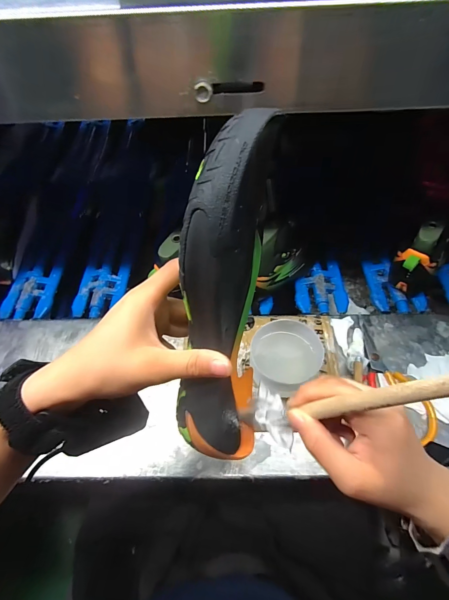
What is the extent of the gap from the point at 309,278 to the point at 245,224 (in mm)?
394

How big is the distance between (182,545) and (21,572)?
336 millimetres

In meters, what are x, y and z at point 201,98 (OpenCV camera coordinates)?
(-0.020, -0.178, 0.276)

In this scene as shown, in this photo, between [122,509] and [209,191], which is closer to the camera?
[209,191]

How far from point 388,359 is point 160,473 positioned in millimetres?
370

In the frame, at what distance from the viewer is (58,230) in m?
0.700

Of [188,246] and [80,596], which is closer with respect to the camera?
[188,246]

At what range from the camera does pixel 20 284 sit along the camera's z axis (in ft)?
2.021

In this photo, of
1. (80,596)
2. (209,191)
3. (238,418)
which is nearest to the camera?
(209,191)

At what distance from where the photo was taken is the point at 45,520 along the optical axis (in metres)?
0.550

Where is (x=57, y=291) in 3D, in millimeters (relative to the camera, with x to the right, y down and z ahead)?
(-336, -18, 626)

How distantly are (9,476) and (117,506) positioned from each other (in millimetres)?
323

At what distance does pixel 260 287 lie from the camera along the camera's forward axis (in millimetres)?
528

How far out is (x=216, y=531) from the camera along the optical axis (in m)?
0.474

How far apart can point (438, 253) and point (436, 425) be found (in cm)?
29.4

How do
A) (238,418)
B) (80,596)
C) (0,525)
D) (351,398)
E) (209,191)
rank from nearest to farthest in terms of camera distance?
(209,191), (351,398), (238,418), (80,596), (0,525)

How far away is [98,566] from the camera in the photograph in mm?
445

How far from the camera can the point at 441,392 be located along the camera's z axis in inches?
5.64

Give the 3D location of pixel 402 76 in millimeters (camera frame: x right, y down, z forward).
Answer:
(318, -399, 556)

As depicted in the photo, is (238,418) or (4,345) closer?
(238,418)

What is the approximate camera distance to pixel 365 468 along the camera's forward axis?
189 millimetres

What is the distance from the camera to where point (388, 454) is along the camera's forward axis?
0.186 meters

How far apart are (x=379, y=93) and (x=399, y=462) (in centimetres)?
65.3
